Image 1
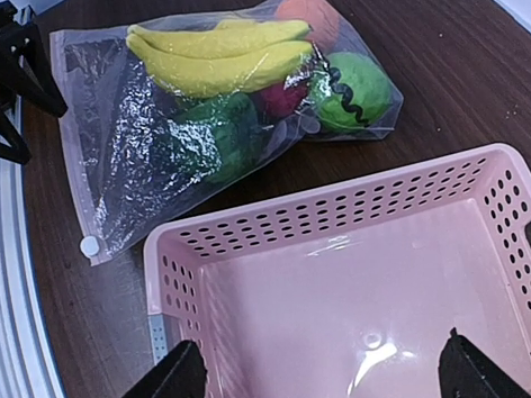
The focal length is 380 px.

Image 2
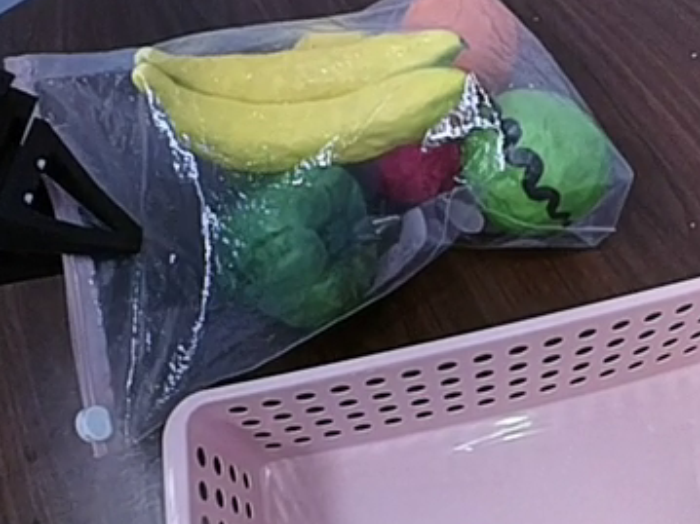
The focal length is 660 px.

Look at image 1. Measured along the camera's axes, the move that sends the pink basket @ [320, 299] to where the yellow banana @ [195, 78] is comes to 10.7cm left, 18.7cm up and 0.8cm forward.
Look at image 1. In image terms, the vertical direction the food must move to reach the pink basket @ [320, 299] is down.
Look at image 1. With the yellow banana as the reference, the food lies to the right in the picture.
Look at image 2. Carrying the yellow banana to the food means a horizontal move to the right in the frame.
